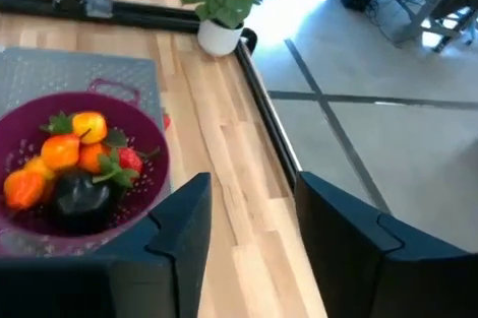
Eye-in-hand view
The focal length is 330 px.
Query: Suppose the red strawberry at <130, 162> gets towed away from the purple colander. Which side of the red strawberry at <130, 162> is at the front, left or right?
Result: right
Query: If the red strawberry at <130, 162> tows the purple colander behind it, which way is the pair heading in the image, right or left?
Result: right
